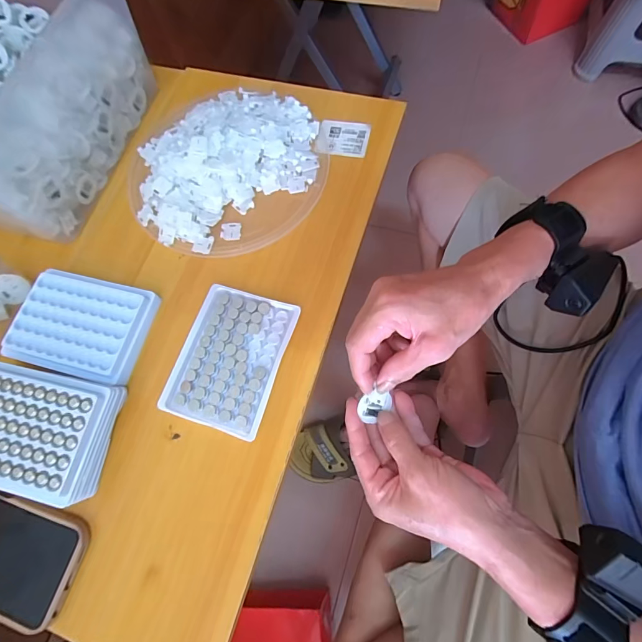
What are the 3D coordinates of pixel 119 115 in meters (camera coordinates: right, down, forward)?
(-0.226, -0.230, 0.413)

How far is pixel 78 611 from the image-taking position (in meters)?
0.287

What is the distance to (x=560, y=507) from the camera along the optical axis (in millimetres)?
367

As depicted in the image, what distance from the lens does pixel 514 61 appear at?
104.2 cm

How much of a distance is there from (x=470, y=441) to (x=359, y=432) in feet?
1.298

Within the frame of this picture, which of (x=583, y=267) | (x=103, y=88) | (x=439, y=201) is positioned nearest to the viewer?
(x=583, y=267)

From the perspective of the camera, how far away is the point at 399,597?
43.3cm

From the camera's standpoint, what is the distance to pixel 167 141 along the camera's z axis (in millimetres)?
410

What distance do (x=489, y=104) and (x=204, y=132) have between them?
1.041 m

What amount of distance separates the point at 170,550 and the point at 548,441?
39.2 cm

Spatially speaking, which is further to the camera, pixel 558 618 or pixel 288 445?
pixel 288 445

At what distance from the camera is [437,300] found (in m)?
0.272

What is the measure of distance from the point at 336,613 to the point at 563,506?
0.522m

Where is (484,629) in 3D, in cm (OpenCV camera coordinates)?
(16.5, 31.2, 37.3)

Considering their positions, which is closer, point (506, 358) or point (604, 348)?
point (604, 348)

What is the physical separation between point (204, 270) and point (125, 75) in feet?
0.792

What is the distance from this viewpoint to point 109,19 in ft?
1.276

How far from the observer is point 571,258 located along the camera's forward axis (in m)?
0.306

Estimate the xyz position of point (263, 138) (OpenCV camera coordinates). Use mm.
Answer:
(-63, -201, 407)

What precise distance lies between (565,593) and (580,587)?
0.012 metres

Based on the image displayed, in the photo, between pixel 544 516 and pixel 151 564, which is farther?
pixel 544 516

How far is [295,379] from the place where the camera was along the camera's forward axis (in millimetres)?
342

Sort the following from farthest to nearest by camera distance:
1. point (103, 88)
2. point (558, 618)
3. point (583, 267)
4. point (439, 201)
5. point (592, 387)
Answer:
point (439, 201) > point (103, 88) > point (592, 387) > point (583, 267) > point (558, 618)
